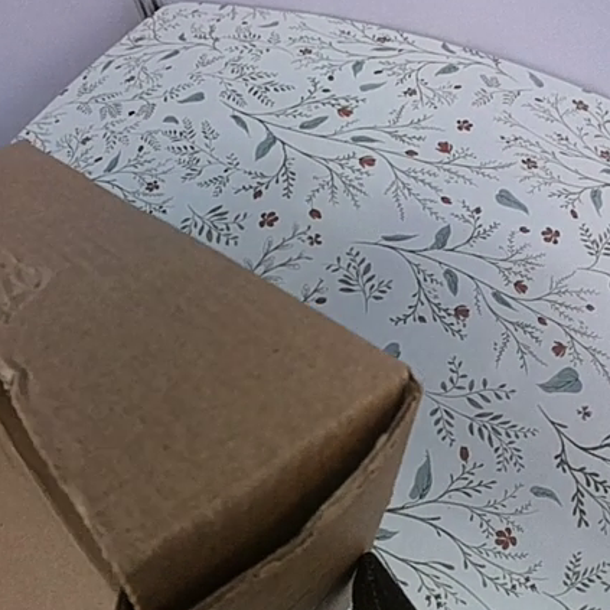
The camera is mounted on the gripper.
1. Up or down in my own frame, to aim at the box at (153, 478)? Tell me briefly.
Looks like up.
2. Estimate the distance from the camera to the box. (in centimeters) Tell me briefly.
I'd say 5.3 cm.
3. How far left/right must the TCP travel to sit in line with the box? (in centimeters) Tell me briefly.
1.4 cm left or so.
